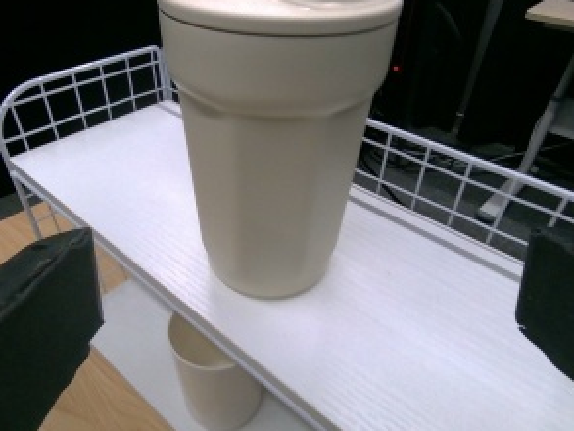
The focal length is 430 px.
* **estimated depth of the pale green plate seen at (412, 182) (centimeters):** No pale green plate in view.
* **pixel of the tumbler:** (277, 140)
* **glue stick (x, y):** Not visible.
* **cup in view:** Yes.
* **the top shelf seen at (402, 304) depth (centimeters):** 22.3
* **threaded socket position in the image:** Not in view.
